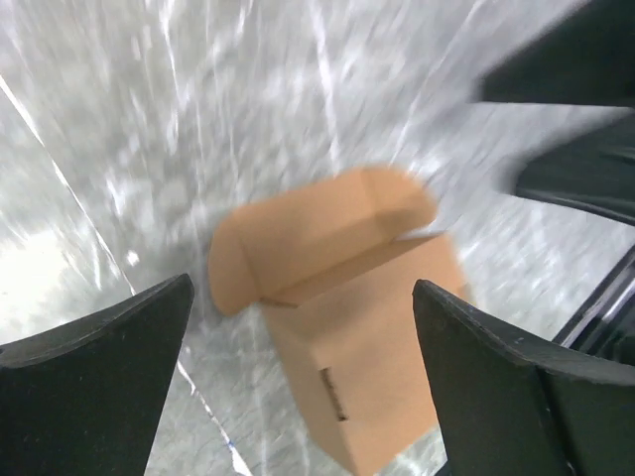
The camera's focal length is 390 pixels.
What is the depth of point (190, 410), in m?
0.22
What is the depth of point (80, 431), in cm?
8.2
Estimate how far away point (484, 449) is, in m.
0.09
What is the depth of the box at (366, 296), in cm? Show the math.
Real span ~ 12.8 cm
Edges: (280, 358), (449, 238)
Span in pixels = sqrt((449 - 280)**2 + (358 - 238)**2) = 207 px
Depth = focal length * real span / span in pixels = 390 * 12.8 / 207 = 24.1 cm
